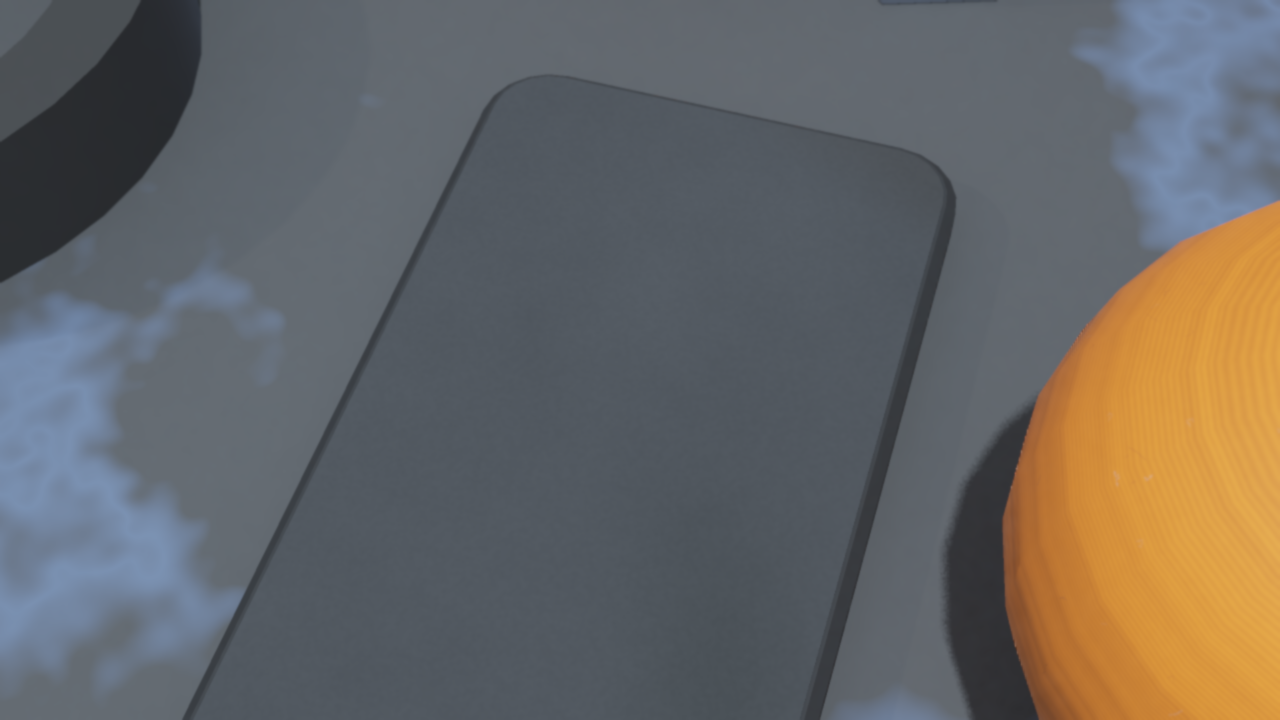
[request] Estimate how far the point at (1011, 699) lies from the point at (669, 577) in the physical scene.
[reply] 1.7 inches.
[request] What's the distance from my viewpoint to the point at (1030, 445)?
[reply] 6.8 inches.
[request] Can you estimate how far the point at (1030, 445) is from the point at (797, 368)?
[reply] 2.1 inches.
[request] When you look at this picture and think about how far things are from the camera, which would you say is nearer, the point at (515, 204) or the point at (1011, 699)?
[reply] The point at (1011, 699).
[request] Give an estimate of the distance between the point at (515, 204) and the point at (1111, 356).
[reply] 4.0 inches.
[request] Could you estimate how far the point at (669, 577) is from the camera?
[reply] 8.1 inches.
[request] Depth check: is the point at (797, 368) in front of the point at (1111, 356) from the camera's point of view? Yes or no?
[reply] No.
